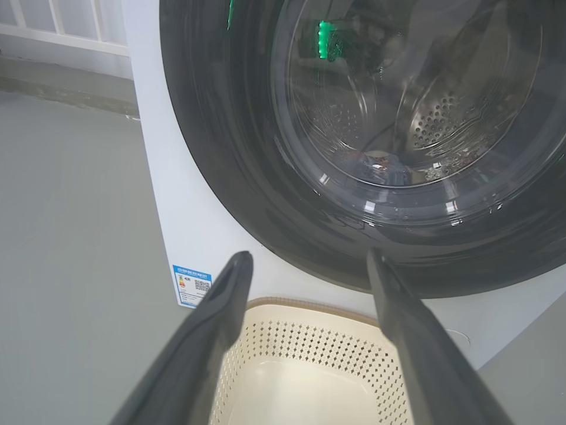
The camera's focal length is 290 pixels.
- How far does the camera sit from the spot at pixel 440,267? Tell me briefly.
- 31.8 cm, roughly.
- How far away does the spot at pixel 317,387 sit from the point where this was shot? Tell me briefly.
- About 47.8 cm from the camera.
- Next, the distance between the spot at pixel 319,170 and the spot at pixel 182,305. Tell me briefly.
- Approximately 37.3 cm.
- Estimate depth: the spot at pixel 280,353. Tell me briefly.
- Estimated at 49.8 cm.
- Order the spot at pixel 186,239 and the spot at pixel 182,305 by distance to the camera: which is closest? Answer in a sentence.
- The closer one is the spot at pixel 186,239.
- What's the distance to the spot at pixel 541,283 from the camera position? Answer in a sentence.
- It's roughly 33.8 cm from the lens.
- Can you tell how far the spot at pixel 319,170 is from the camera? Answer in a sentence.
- The camera is 34.1 cm from the spot at pixel 319,170.
